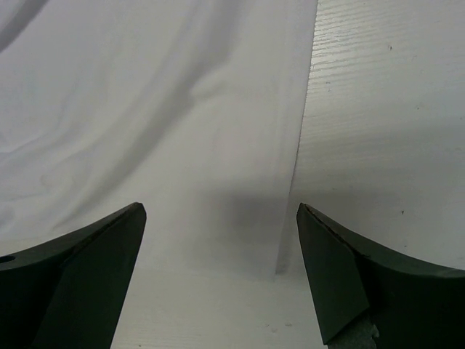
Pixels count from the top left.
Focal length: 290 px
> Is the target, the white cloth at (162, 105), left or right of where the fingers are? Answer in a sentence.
Compared with the jaws, the white cloth at (162, 105) is off to the left.
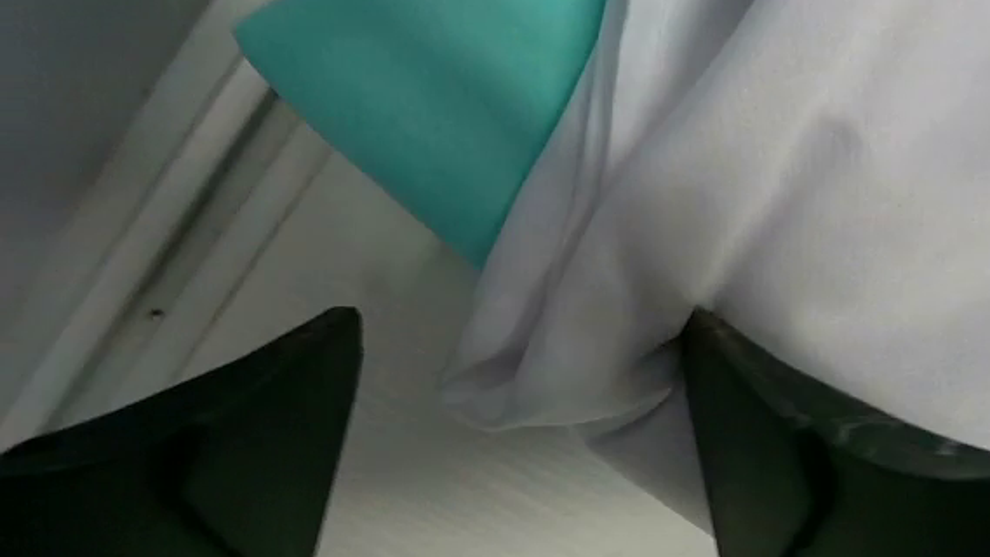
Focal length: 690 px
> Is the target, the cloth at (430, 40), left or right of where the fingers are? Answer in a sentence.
Compared with the jaws, the cloth at (430, 40) is off to the left.
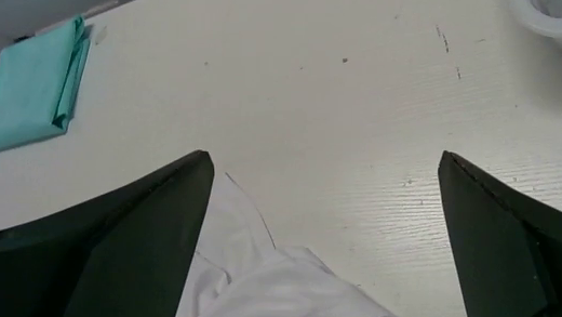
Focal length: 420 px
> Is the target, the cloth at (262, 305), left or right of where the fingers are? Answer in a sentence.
Compared with the jaws, the cloth at (262, 305) is off to the left.
